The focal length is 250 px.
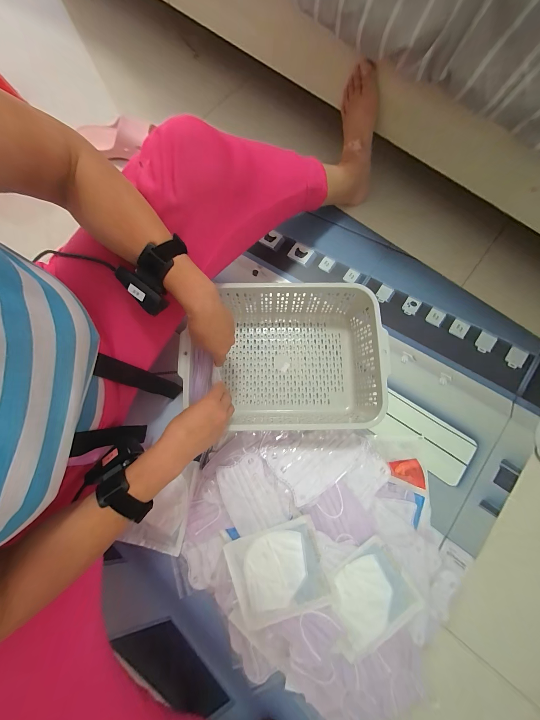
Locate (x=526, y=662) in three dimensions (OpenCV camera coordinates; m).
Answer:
(0.460, 0.542, 0.440)

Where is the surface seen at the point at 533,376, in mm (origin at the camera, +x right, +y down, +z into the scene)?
(577, 37, 536)

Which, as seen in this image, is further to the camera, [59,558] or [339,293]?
[339,293]

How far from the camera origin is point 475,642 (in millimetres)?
453

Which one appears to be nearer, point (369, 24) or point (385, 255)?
point (369, 24)

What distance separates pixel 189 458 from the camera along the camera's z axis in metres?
0.326

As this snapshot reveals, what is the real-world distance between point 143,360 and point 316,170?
1.557ft

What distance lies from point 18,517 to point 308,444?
1.297 feet

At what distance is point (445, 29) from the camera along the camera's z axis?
342 mm

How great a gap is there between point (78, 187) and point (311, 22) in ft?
1.711

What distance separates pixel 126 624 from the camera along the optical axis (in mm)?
443

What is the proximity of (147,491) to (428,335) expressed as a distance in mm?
604

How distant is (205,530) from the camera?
17.97 inches

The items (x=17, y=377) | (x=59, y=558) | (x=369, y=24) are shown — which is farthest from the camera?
(x=369, y=24)

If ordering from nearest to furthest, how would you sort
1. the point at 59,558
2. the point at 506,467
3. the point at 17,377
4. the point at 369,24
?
the point at 17,377, the point at 59,558, the point at 369,24, the point at 506,467

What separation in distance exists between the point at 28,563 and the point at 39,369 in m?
0.195

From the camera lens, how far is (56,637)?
320 millimetres

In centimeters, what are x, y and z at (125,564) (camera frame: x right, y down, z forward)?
(-27.3, 38.5, 46.2)

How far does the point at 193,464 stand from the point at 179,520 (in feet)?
0.337

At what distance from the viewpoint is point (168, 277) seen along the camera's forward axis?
30.4 centimetres

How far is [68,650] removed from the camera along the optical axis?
0.317 m

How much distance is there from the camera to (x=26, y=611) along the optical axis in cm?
23.8

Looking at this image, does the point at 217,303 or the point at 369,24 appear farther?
the point at 369,24
